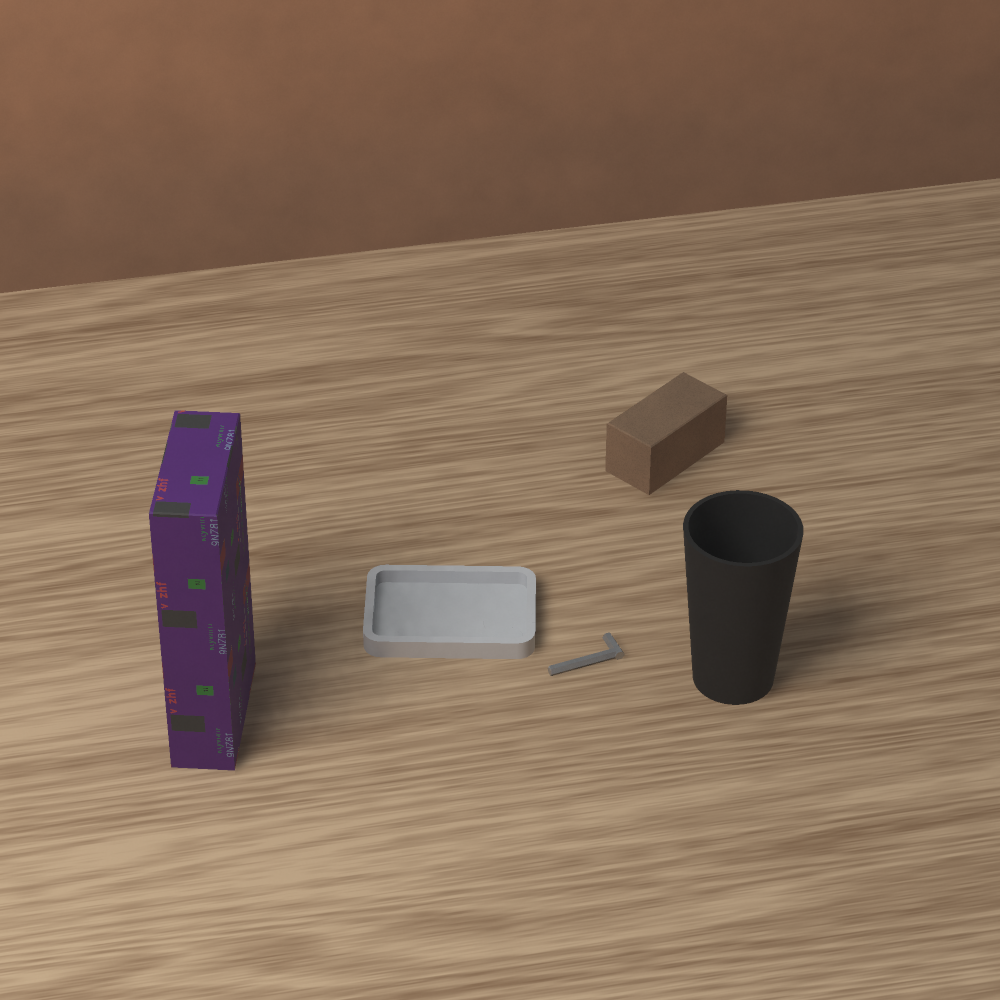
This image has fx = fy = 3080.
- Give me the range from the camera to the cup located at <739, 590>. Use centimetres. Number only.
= 173
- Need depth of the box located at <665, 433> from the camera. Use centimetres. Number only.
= 193
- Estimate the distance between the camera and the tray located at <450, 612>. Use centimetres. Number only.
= 185
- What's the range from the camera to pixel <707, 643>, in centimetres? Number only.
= 177
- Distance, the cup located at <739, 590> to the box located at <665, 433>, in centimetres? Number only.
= 22
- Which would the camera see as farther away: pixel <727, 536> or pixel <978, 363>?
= pixel <978, 363>
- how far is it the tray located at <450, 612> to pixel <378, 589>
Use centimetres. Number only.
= 5
